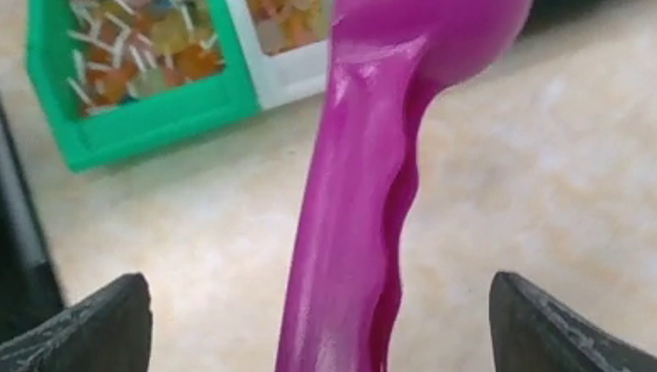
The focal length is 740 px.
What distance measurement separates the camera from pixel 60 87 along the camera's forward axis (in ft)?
1.446

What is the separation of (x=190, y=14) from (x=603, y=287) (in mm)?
314

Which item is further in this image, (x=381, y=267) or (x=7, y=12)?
(x=7, y=12)

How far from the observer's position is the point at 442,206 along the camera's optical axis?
408mm

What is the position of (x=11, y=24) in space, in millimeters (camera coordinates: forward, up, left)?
(583, 128, 251)

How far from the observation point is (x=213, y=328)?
0.390 meters

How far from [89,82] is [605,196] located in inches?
12.53

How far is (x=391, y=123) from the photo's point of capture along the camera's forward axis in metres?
0.168

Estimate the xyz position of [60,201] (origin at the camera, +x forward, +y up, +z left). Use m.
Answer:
(0.463, -0.010, 0.168)

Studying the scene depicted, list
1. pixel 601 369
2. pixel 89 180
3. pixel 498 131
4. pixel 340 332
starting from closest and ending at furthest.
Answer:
pixel 601 369
pixel 340 332
pixel 498 131
pixel 89 180

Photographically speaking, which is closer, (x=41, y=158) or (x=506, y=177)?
(x=506, y=177)

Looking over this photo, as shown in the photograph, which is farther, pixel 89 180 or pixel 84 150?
pixel 89 180

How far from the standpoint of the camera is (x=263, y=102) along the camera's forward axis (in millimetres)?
440

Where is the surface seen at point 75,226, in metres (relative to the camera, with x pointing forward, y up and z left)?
(0.449, -0.025, 0.154)

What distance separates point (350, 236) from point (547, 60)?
13.32 inches

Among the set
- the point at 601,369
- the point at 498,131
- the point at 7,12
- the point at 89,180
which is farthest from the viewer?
the point at 7,12

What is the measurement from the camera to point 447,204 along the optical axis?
408 millimetres

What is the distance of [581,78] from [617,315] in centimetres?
15.7

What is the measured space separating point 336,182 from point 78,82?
348 millimetres

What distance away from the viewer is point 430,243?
1.299 feet

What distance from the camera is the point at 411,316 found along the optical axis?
0.373 metres

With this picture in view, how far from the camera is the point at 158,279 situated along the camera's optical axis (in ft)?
1.361

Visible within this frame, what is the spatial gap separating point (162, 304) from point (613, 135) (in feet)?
0.889
